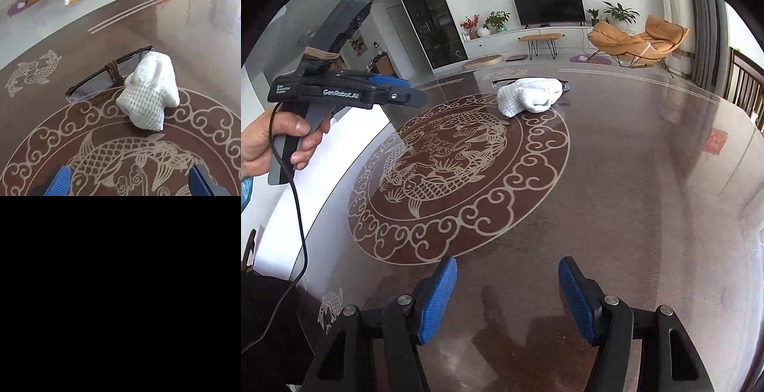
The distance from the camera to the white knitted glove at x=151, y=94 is 19cm.
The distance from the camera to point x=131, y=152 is 20cm.
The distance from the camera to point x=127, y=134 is 22cm.
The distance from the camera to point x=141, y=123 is 19cm.
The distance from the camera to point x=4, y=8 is 192cm.
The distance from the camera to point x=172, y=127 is 21cm.
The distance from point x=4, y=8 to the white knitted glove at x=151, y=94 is 256cm.
